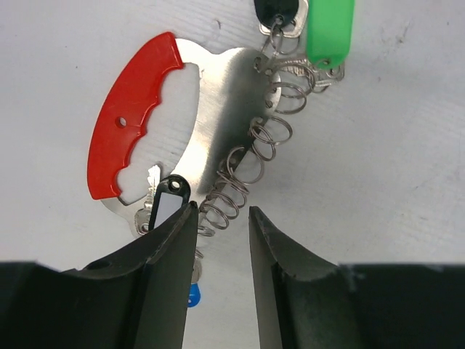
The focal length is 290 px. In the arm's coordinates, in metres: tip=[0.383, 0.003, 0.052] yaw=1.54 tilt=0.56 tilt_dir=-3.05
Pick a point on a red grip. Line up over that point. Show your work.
Red grip: pixel (133, 97)
Spot straight below the gripper: (228, 186)
Offset right in the image ≈ -0.056 m
Offset up in the image ≈ 0.054 m
Image right, in the arm's axes = (cos(yaw), sin(yaw)) = (cos(1.54), sin(1.54)) = (0.031, 1.000)
Image up, in the arm's axes = (-sin(yaw), cos(yaw)) = (-1.000, 0.031)
Move = offset right * image right + offset up * image up = -0.056 * (0.031, 1.000) + 0.054 * (-1.000, 0.031) = (-0.056, -0.054) m
Target = tip + move = (0.383, 0.003) + (-0.056, -0.054) = (0.327, -0.051) m
Distance to move = sqrt((-0.056)^2 + (-0.054)^2) = 0.078 m
Already lined up (within 0.02 m)? 0.078 >= 0.02, so no
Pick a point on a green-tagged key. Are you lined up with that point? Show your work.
Green-tagged key: pixel (330, 16)
Spot straight below the gripper: (228, 186)
Offset right in the image ≈ 0.052 m
Offset up in the image ≈ 0.096 m
Image right, in the arm's axes = (cos(yaw), sin(yaw)) = (cos(1.54), sin(1.54)) = (0.031, 1.000)
Image up, in the arm's axes = (-sin(yaw), cos(yaw)) = (-1.000, 0.031)
Move = offset right * image right + offset up * image up = 0.052 * (0.031, 1.000) + 0.096 * (-1.000, 0.031) = (-0.094, 0.055) m
Target = tip + move = (0.383, 0.003) + (-0.094, 0.055) = (0.289, 0.058) m
Distance to move = sqrt((-0.094)^2 + 0.055^2) = 0.109 m
Lined up (within 0.02 m)? 0.109 >= 0.02, so no
